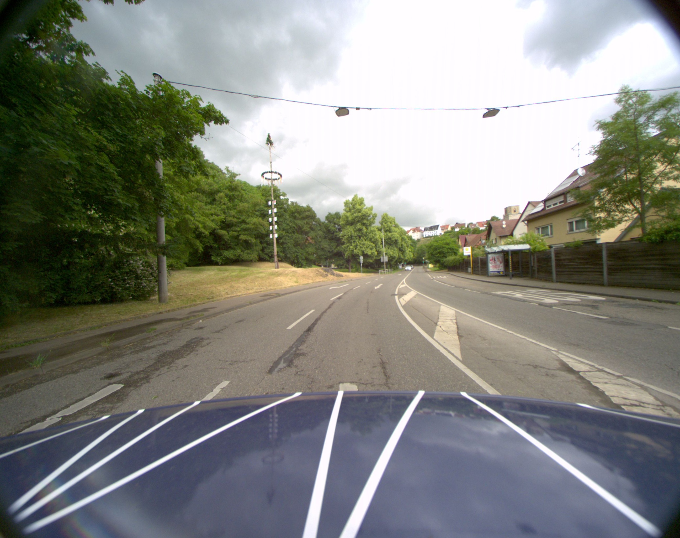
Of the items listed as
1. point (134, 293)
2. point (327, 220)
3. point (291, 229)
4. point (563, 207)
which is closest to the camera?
point (134, 293)

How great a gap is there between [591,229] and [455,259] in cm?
2746

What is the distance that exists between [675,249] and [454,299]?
7.71 m

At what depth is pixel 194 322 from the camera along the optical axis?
7.51 m

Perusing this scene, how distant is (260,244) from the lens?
143 feet

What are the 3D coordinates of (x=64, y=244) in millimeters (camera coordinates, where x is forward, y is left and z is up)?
(6454, 7470, 718)

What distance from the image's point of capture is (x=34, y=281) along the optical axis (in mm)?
6778

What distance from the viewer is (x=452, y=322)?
7.22 metres

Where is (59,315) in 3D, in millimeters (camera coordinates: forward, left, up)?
(8375, 9901, -1531)

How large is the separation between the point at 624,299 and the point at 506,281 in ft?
31.5

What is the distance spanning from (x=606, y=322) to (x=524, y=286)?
27.4 feet

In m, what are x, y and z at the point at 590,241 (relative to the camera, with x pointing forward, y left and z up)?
(22.47, -23.44, 2.80)

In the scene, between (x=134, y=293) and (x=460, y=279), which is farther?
(x=460, y=279)

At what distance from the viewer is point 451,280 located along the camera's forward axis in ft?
81.0

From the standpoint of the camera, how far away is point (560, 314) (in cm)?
772

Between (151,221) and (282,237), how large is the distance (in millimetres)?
41280

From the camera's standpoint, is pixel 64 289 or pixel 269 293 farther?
pixel 269 293

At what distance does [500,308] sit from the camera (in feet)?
29.8

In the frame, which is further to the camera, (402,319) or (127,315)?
(127,315)

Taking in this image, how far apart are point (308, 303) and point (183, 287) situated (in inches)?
371

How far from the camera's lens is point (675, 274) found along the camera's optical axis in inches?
349

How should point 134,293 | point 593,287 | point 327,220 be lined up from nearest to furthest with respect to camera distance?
point 134,293 < point 593,287 < point 327,220

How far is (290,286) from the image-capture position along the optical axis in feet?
65.8
